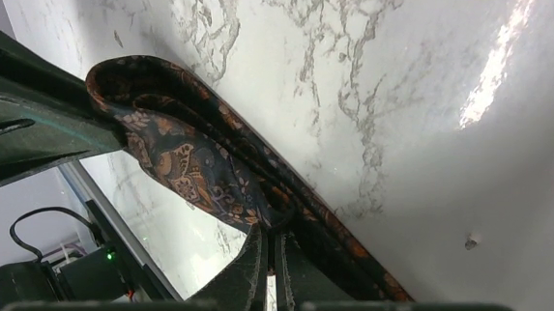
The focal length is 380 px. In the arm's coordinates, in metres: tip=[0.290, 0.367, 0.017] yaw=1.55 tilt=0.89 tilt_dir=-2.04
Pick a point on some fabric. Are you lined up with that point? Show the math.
Fabric: at (189, 140)
Going straight down, the gripper lands at: (287, 224)
Offset right in the image: about -0.037 m
Offset up in the image: about 0.031 m
Image right, in the arm's axes = (cos(yaw), sin(yaw)) = (cos(1.55), sin(1.55)) = (0.021, 1.000)
Image up, in the arm's axes = (-sin(yaw), cos(yaw)) = (-1.000, 0.021)
Move = offset right * image right + offset up * image up = -0.037 * (0.021, 1.000) + 0.031 * (-1.000, 0.021) = (-0.032, -0.036) m
New position = tip + move = (0.290, 0.367) + (-0.032, -0.036) = (0.258, 0.331) m
Distance to move = sqrt((-0.032)^2 + (-0.036)^2) = 0.048 m
Lined up (within 0.02 m)? 0.048 >= 0.02, so no
